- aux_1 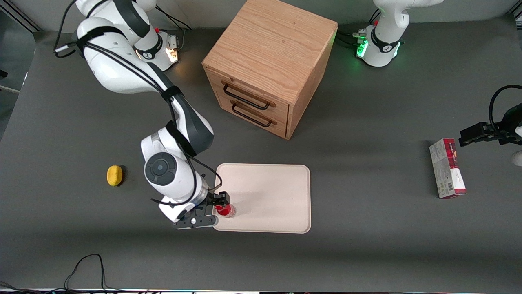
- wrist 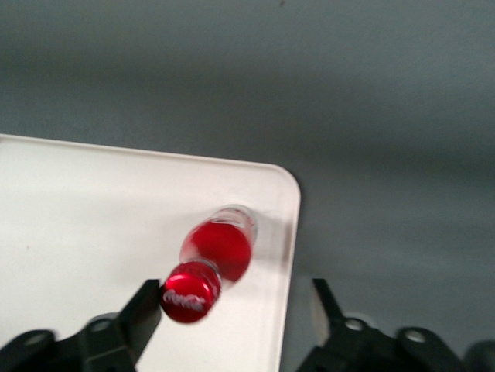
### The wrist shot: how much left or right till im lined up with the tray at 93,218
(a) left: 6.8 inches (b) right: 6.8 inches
a

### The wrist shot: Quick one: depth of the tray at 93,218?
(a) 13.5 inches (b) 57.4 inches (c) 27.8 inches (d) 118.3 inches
a

